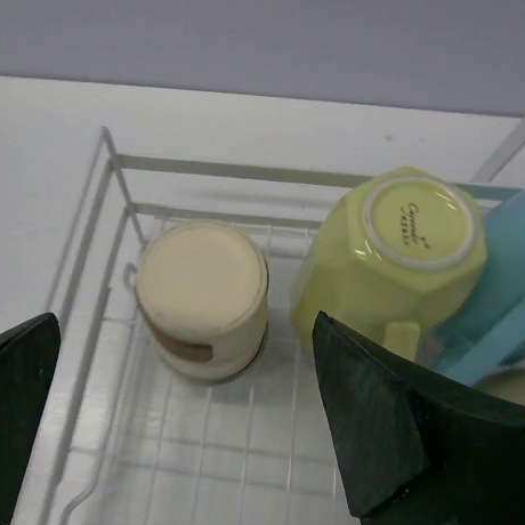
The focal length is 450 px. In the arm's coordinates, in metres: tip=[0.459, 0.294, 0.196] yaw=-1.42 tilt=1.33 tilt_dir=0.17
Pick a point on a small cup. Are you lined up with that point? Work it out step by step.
Small cup: at (202, 284)
Spot straight below the gripper: (210, 413)
Gap right in the picture ≈ 0.002 m
Gap up in the picture ≈ 0.040 m
Picture right, in the arm's axes = (cos(yaw), sin(yaw)) = (cos(-1.42), sin(-1.42)) = (0.150, -0.989)
Picture up, in the arm's axes = (-sin(yaw), cos(yaw)) = (0.989, 0.150)
Move = gap right * picture right + gap up * picture up = 0.002 * (0.150, -0.989) + 0.040 * (0.989, 0.150) = (0.040, 0.004) m
Target = tip + move = (0.459, 0.294) + (0.040, 0.004) = (0.499, 0.298) m
Distance to move = sqrt(0.040^2 + 0.004^2) = 0.040 m
Lined up (within 0.02 m)? 0.040 >= 0.02, so no
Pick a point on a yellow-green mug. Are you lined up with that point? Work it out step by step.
Yellow-green mug: at (397, 256)
Spot straight below the gripper: (210, 413)
Gap right in the picture ≈ 0.085 m
Gap up in the picture ≈ 0.040 m
Picture right, in the arm's axes = (cos(yaw), sin(yaw)) = (cos(-1.42), sin(-1.42)) = (0.150, -0.989)
Picture up, in the arm's axes = (-sin(yaw), cos(yaw)) = (0.989, 0.150)
Move = gap right * picture right + gap up * picture up = 0.085 * (0.150, -0.989) + 0.040 * (0.989, 0.150) = (0.052, -0.078) m
Target = tip + move = (0.459, 0.294) + (0.052, -0.078) = (0.511, 0.216) m
Distance to move = sqrt(0.052^2 + (-0.078)^2) = 0.094 m
Lined up (within 0.02 m)? 0.094 >= 0.02, so no
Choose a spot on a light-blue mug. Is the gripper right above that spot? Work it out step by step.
Light-blue mug: at (503, 324)
Spot straight below the gripper: (210, 413)
Gap right in the picture ≈ 0.145 m
Gap up in the picture ≈ 0.023 m
Picture right, in the arm's axes = (cos(yaw), sin(yaw)) = (cos(-1.42), sin(-1.42)) = (0.150, -0.989)
Picture up, in the arm's axes = (-sin(yaw), cos(yaw)) = (0.989, 0.150)
Move = gap right * picture right + gap up * picture up = 0.145 * (0.150, -0.989) + 0.023 * (0.989, 0.150) = (0.044, -0.140) m
Target = tip + move = (0.459, 0.294) + (0.044, -0.140) = (0.503, 0.154) m
Distance to move = sqrt(0.044^2 + (-0.140)^2) = 0.147 m
Lined up (within 0.02 m)? 0.147 >= 0.02, so no
